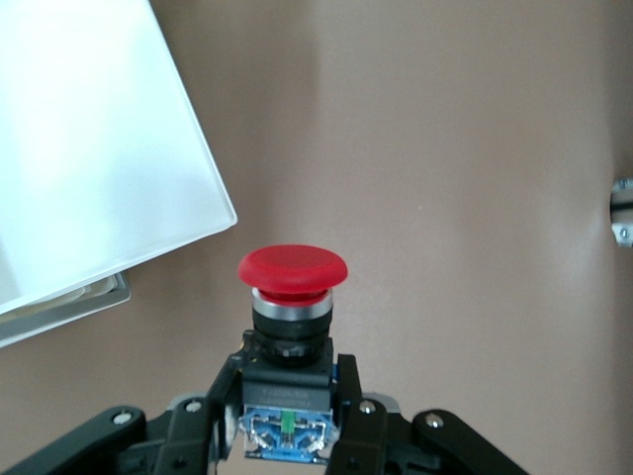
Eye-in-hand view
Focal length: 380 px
[INFO] camera-to-red button distance: 13 centimetres.
[INFO] the red button breadth: 4 centimetres.
